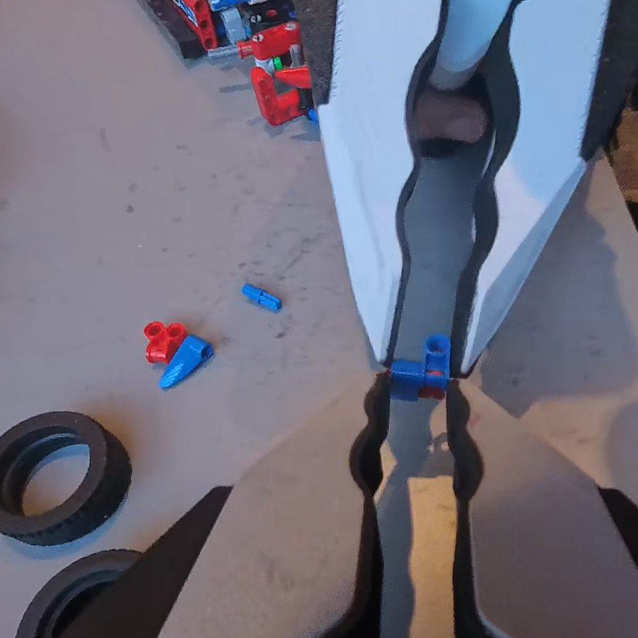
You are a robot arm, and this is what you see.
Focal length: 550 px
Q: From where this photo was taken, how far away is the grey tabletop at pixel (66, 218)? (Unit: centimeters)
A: 28 cm.
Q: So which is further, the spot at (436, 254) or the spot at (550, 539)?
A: The spot at (436, 254).
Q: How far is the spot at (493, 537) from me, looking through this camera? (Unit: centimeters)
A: 8 cm.
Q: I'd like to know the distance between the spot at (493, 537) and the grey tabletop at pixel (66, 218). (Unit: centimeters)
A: 25 cm.
